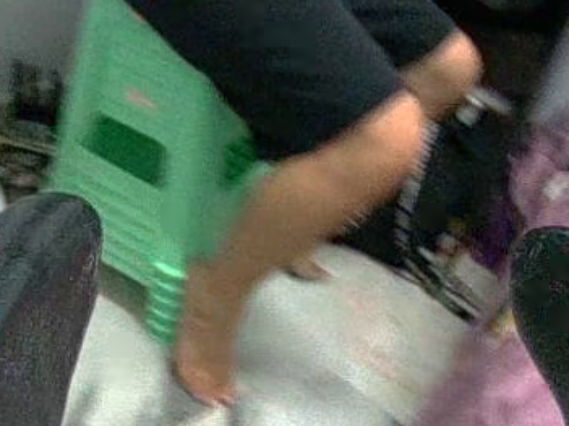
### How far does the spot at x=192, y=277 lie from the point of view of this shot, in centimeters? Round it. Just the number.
100

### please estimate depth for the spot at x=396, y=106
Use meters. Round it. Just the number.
0.80

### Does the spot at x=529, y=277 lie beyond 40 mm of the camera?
yes

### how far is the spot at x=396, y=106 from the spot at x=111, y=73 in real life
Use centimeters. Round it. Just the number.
44

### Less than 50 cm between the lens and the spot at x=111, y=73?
no

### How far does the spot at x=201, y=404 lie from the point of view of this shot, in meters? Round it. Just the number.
1.03

